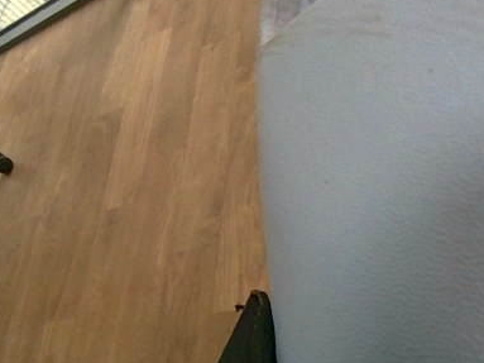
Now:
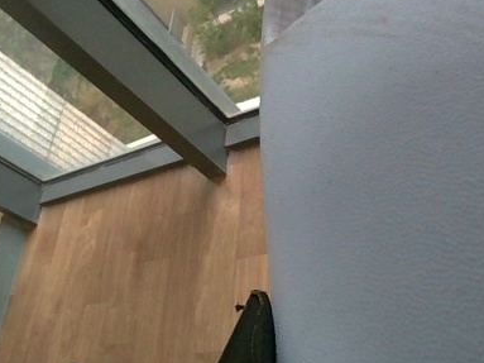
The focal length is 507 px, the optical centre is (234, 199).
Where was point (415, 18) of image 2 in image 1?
moved
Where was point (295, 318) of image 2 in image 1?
on the gripper
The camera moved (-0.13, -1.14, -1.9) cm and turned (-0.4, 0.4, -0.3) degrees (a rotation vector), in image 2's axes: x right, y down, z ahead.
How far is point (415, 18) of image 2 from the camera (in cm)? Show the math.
Match in image 1: it moved, so can't triangulate
Depth by eye ≈ 6.9 cm
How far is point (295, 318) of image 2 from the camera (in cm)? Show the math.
Match in image 1: it moves with the camera, so can't triangulate
Depth by eye ≈ 7.7 cm
